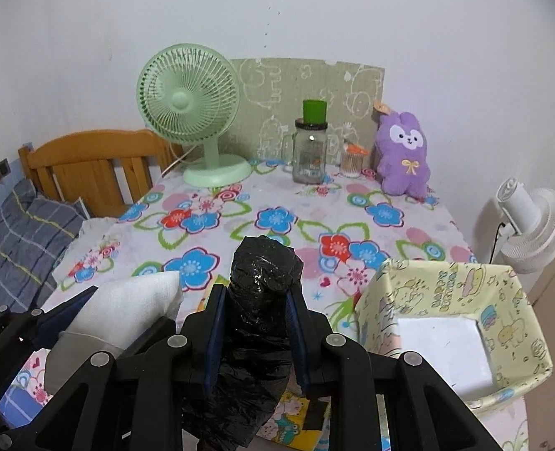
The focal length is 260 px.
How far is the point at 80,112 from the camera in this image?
0.646 m

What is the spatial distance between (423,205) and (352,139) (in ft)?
0.829

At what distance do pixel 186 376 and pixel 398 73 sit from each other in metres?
0.703

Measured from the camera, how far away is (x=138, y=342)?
0.295 ft

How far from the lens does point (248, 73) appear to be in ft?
1.862

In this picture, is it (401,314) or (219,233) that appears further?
(219,233)

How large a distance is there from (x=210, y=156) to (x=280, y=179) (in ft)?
0.578

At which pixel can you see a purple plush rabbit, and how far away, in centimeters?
[403,159], 51.5 centimeters

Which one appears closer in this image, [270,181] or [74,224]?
[270,181]

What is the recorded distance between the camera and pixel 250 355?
0.339ft

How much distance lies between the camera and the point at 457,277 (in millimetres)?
225

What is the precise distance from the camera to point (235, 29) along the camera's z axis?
1.636ft

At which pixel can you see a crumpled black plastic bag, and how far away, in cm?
(257,317), 10.4 cm

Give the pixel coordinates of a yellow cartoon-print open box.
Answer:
(507, 317)

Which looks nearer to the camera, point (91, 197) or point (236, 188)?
point (236, 188)

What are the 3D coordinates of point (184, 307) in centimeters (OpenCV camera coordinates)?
(-11.5, 10.4, 29.6)

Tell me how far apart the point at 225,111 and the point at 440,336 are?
1.641ft

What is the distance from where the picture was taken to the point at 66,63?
0.529m

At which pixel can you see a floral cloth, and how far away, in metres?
[299,209], 0.486 metres

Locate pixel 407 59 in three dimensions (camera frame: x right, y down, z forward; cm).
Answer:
(33.7, -41.1, 48.3)

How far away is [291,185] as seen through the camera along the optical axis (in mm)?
570
